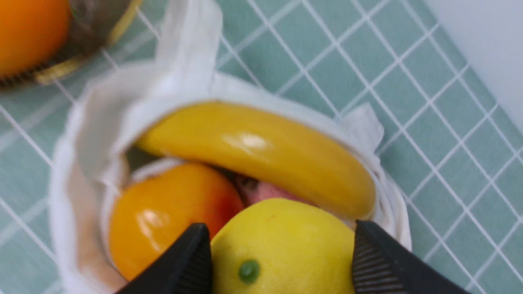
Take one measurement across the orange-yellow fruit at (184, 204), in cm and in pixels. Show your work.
Real span ≈ 7.1 cm
Edge pixels: (108, 244), (228, 182)
Span in the image = sqrt((228 - 108)^2 + (244 - 182)^2) = 135 px
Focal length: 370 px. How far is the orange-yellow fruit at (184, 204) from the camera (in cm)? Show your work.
Depth = focal length * real span / span in the image = 370 * 7.1 / 135 = 19.5 cm
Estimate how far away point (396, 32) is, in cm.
33.7
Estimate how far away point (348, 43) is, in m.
0.320
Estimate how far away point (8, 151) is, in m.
0.238
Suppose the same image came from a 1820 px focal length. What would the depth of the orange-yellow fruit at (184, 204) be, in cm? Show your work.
Depth = focal length * real span / span in the image = 1820 * 7.1 / 135 = 95.7 cm
